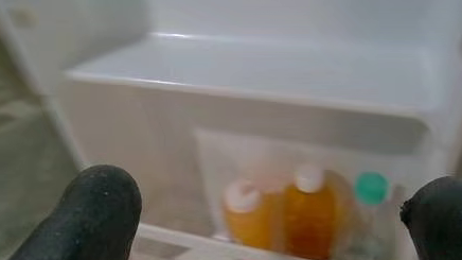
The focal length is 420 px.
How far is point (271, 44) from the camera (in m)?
0.33
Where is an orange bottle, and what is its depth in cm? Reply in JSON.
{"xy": [309, 213], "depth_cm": 43.3}
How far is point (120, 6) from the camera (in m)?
0.35
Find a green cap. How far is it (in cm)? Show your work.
Location: (371, 187)
Endpoints: (354, 188), (387, 188)
Apparent span = 387 − 354 = 33 px
Actual span ≈ 2.9 cm
Distance from the camera = focal length × actual span ÷ apparent span = 420 × 2.9 ÷ 33 = 36.9 cm
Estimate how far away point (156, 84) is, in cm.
33.2
